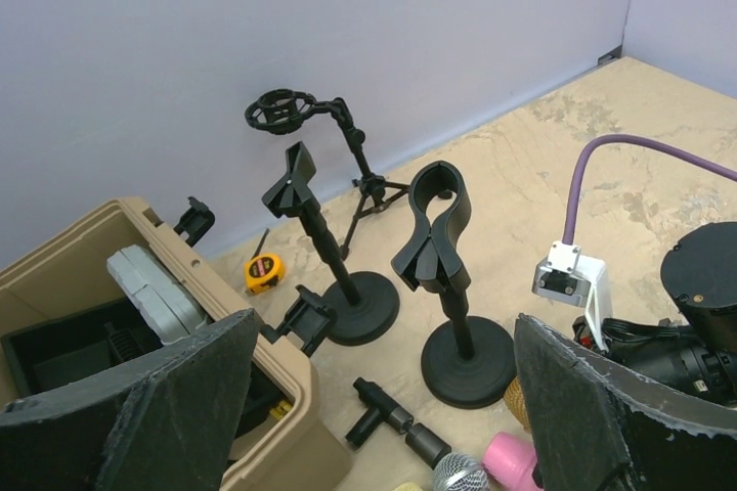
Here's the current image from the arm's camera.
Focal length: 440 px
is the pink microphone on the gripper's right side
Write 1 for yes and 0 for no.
1

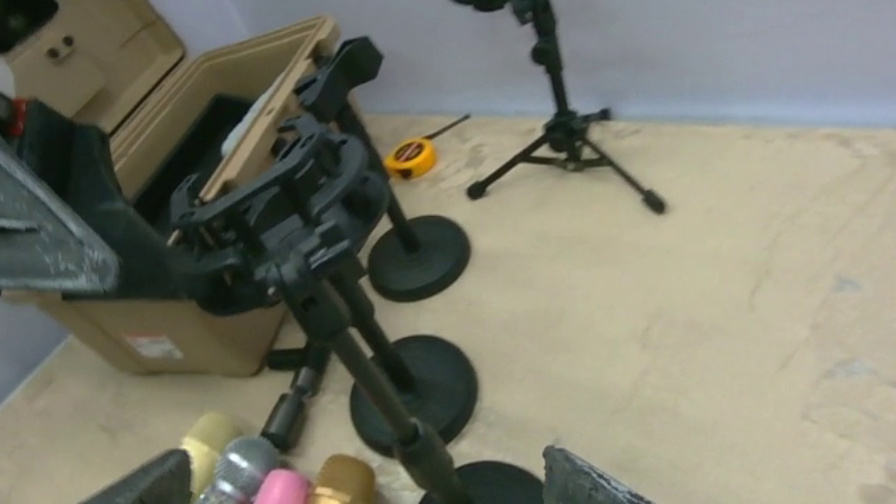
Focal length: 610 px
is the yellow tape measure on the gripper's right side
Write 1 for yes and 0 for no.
1

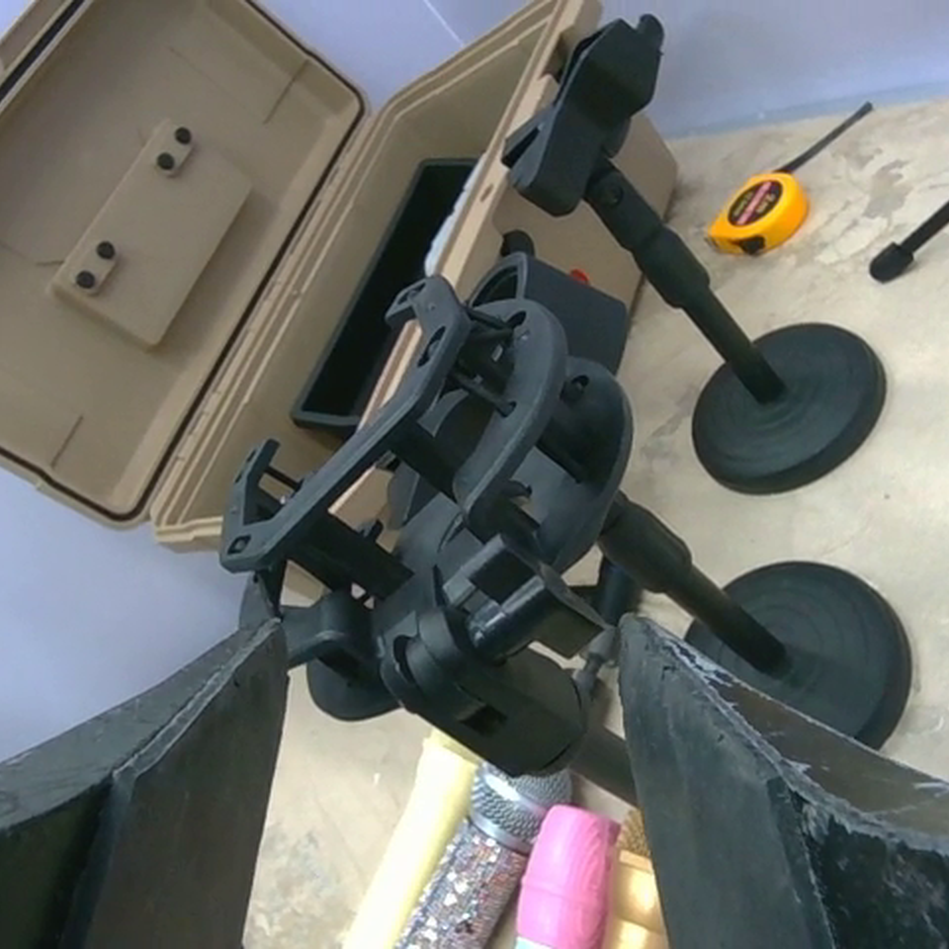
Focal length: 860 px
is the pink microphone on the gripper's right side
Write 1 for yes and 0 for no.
1

